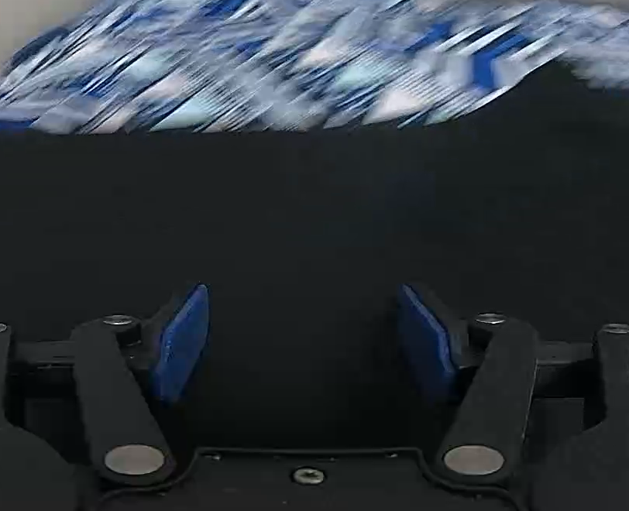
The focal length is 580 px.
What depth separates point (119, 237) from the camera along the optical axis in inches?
7.08

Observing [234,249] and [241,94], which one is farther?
[241,94]

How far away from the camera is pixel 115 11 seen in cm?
37.6

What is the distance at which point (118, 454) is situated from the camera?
0.065 m

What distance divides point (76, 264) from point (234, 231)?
0.170 ft

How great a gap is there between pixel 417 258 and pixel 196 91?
165mm

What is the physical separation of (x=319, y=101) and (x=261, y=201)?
0.093 metres

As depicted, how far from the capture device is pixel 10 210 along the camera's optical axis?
0.190 metres

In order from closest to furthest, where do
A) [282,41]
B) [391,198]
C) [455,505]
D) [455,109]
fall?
[455,505] < [391,198] < [455,109] < [282,41]

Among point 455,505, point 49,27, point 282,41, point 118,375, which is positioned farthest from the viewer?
point 49,27

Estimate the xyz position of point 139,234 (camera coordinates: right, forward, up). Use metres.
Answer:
(-0.056, 0.180, 0.006)

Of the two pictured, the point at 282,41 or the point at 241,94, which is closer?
the point at 241,94

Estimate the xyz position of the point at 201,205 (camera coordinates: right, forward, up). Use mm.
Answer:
(-37, 187, 16)

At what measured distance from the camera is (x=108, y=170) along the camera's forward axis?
0.201 meters

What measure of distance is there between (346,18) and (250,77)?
0.323 feet

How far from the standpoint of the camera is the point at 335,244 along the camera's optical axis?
6.79 inches

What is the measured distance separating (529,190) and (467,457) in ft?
0.428

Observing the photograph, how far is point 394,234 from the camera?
0.568ft

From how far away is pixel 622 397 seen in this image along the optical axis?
7.4 centimetres

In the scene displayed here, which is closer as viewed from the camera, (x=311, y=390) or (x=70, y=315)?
(x=311, y=390)

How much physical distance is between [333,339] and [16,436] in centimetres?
9.6

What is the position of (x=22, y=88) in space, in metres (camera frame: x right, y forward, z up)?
(-0.183, 0.318, 0.098)

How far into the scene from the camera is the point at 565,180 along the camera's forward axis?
17.9 centimetres
